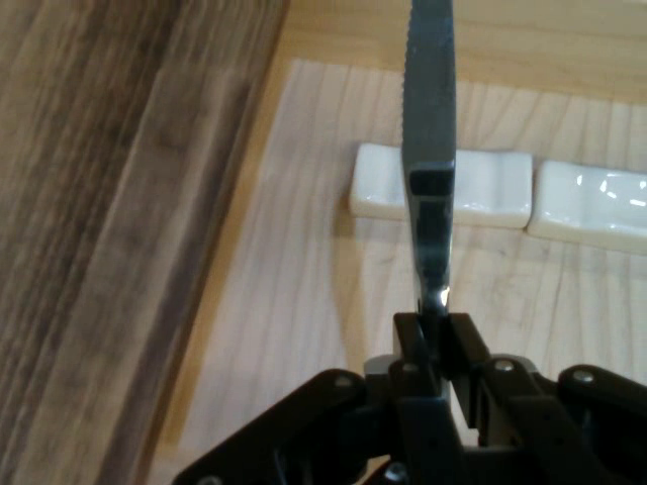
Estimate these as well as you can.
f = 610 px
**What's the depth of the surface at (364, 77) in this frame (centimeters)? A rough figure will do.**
41

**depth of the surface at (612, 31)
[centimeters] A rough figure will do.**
34

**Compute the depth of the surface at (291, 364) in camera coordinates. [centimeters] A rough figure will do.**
36

